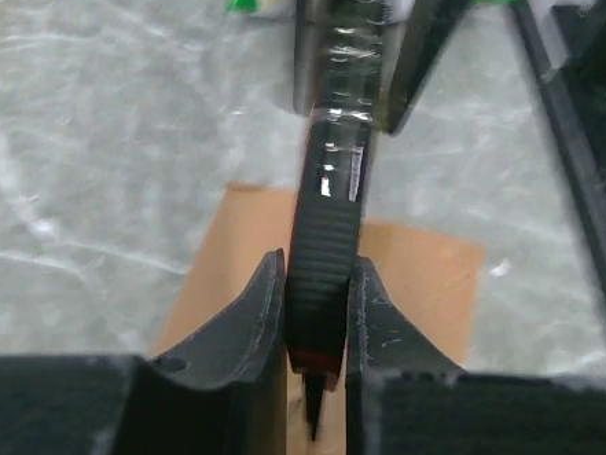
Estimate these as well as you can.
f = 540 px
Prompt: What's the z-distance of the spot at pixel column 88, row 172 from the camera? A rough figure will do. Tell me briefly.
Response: The spot at pixel column 88, row 172 sits about 18 inches away.

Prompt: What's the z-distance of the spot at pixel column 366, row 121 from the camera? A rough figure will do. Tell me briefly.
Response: The spot at pixel column 366, row 121 sits about 5 inches away.

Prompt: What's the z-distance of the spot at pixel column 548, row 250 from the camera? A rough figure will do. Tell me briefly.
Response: The spot at pixel column 548, row 250 sits about 17 inches away.

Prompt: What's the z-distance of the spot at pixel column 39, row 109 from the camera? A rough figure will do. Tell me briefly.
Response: The spot at pixel column 39, row 109 sits about 19 inches away.

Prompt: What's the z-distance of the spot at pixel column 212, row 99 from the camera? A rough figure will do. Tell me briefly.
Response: The spot at pixel column 212, row 99 sits about 20 inches away.

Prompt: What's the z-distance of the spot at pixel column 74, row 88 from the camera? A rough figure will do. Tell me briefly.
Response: The spot at pixel column 74, row 88 sits about 20 inches away.

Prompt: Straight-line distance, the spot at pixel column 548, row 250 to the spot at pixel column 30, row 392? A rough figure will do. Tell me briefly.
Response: Around 18 inches.

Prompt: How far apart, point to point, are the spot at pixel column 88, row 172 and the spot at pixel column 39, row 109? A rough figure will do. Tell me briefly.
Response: I get 3 inches.

